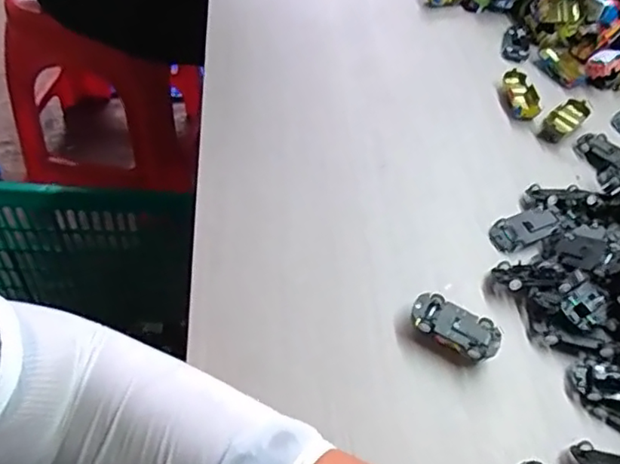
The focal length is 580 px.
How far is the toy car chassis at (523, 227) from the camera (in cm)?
48.7
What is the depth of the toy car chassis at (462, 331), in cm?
41.4
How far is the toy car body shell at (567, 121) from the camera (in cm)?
58.4
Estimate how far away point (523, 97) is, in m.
0.60
